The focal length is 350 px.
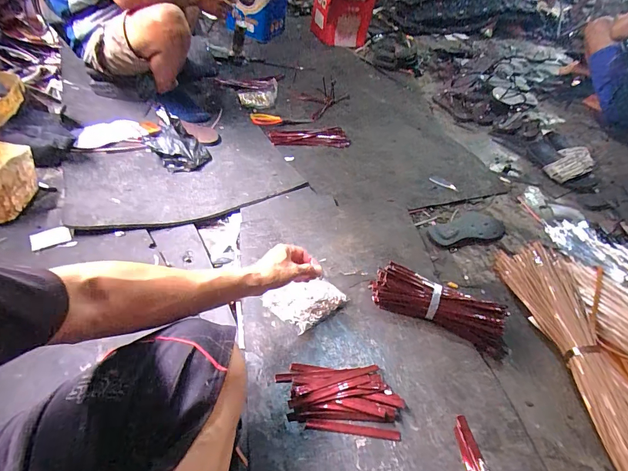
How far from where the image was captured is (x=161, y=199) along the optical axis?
932mm

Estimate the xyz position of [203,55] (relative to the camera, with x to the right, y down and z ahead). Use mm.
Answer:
(-509, -831, 1634)

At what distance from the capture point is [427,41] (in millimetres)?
2014

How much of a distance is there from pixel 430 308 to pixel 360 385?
8.27 inches

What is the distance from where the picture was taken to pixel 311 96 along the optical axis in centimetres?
144.2

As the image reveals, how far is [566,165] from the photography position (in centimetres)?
116.2

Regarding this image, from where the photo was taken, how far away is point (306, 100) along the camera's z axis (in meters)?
1.447

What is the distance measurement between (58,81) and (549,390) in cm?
162.6

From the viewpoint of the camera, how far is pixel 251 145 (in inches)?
46.04

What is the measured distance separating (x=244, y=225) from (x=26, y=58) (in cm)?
106.3

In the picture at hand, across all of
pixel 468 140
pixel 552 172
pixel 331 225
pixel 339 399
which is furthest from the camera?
pixel 468 140

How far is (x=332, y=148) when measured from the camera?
3.799ft

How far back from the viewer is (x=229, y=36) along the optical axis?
1603mm

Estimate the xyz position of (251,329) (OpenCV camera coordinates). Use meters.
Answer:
(-0.116, 0.174, 0.652)

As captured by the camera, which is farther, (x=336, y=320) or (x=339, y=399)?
(x=336, y=320)

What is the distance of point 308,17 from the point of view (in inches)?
77.52

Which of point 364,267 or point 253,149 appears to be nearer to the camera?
point 364,267

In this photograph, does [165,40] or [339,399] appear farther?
[165,40]

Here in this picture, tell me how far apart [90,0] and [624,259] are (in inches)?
61.11

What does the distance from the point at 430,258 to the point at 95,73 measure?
122.0 cm

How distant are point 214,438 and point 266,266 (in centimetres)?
24.2

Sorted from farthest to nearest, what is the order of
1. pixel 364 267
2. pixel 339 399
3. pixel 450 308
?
pixel 364 267, pixel 450 308, pixel 339 399

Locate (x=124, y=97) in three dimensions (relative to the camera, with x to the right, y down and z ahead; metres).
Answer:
(-0.653, -0.474, 1.220)
